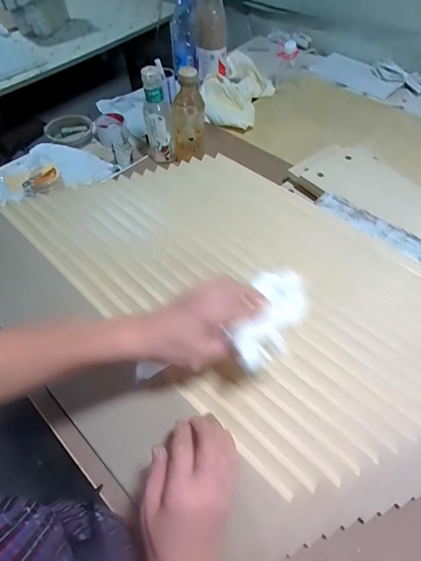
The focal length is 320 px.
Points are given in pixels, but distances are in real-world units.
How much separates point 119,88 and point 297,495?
2.055 meters

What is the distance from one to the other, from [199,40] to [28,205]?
688 millimetres

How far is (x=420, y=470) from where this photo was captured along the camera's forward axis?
0.387m

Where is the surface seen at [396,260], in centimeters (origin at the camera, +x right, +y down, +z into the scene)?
(28.4, -3.0, 49.5)

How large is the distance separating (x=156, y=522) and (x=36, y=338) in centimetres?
19.7

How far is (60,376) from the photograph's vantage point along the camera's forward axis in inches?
12.36

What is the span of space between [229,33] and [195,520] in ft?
5.520

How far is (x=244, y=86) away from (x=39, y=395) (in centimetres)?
95.3

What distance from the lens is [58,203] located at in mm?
563

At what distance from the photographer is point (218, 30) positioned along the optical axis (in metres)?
0.903

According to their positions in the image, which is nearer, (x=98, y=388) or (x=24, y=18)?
(x=98, y=388)

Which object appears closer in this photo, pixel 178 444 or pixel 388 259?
pixel 178 444

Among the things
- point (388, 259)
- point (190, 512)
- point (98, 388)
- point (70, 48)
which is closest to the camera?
point (190, 512)

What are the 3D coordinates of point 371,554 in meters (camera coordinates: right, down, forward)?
(0.205, 0.349, 0.413)

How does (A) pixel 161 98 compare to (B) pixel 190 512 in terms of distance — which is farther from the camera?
(A) pixel 161 98

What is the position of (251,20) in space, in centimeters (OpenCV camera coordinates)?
(17.1, -109.6, 136.6)

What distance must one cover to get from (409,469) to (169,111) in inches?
30.09

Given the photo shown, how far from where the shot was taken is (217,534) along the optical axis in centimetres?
29.2

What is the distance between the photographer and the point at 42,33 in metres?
1.337

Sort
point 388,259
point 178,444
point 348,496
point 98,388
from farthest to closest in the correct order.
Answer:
point 388,259 > point 98,388 > point 348,496 > point 178,444

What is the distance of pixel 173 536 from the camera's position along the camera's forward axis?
0.902 ft

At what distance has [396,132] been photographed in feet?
2.774

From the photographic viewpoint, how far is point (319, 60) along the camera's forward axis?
1.119m
